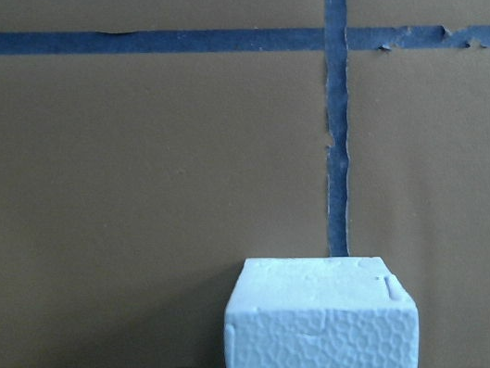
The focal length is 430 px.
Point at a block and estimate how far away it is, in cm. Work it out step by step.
Position in the image: (336, 312)
Opposite edges: (225, 312), (417, 312)
Span in the image = 417 - 225 = 192 px
Actual span: about 5.8 cm
Depth = focal length * actual span / span in the image = 430 * 5.8 / 192 = 13.0 cm
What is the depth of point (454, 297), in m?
0.191
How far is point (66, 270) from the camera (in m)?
0.190
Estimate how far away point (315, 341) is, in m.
0.130
